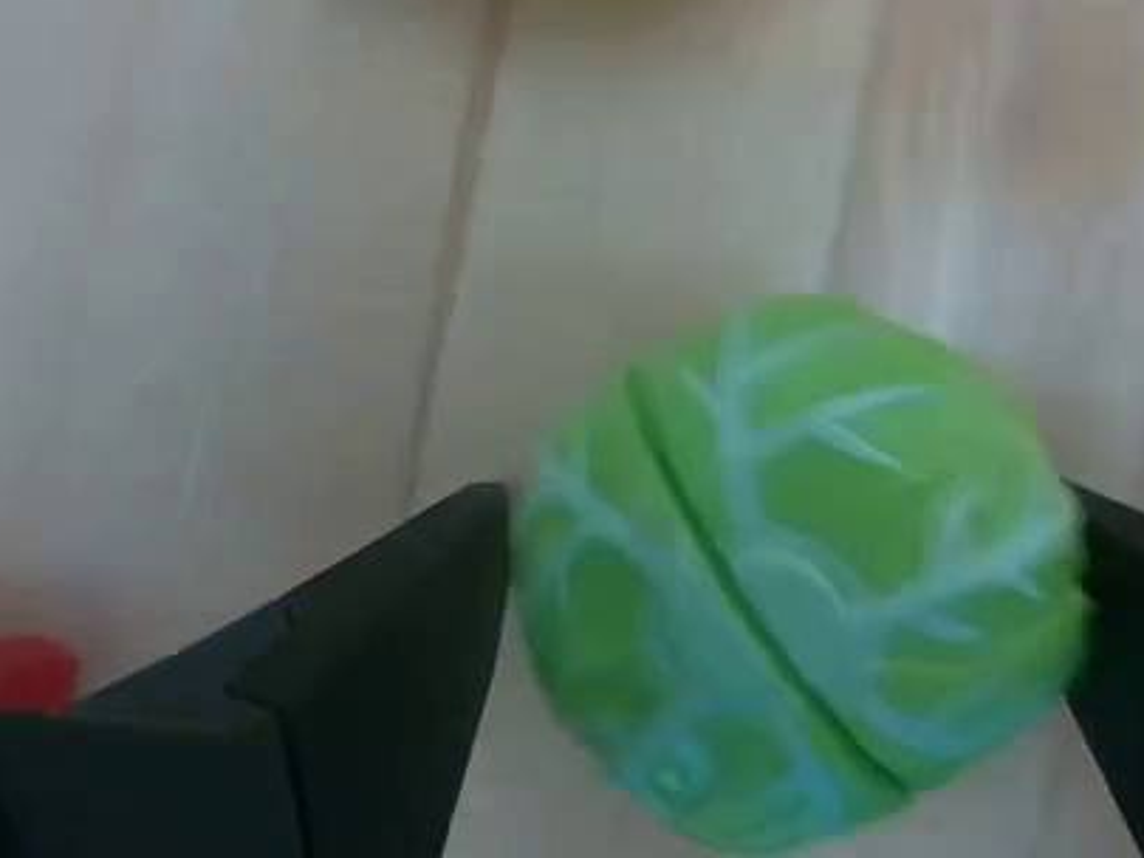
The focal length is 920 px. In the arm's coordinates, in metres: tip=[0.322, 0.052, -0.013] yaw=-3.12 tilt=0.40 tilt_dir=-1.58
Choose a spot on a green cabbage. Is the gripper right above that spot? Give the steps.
Green cabbage: at (803, 568)
Where the gripper would land: (767, 512)
Gap right in the image ~ -0.002 m
Gap up in the image ~ 0.000 m
Image right, in the arm's axes = (cos(yaw), sin(yaw)) = (cos(-3.12), sin(-3.12)) = (-1.000, -0.022)
Image up, in the arm's axes = (-sin(yaw), cos(yaw)) = (0.022, -1.000)
Move = gap right * image right + gap up * image up = -0.002 * (-1.000, -0.022) + 0.000 * (0.022, -1.000) = (0.002, 0.000) m
Target = tip + move = (0.322, 0.052) + (0.002, 0.000) = (0.324, 0.052) m
Length of the move = sqrt(0.002**2 + 0.000**2) = 0.002 m
Lined up (within 0.02 m)? 0.002 < 0.02, so yes
